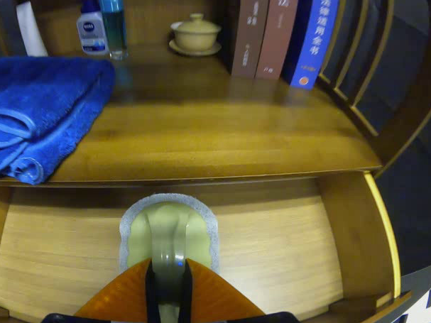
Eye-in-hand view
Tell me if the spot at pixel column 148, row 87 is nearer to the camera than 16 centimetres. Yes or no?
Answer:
no
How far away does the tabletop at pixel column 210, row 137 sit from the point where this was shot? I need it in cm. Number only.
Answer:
23.1
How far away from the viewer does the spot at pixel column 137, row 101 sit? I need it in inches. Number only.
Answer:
10.3
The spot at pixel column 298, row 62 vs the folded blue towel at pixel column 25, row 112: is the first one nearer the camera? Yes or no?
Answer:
no
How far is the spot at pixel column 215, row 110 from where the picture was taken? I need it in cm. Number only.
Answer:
26.3
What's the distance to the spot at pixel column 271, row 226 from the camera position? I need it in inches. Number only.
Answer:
12.0
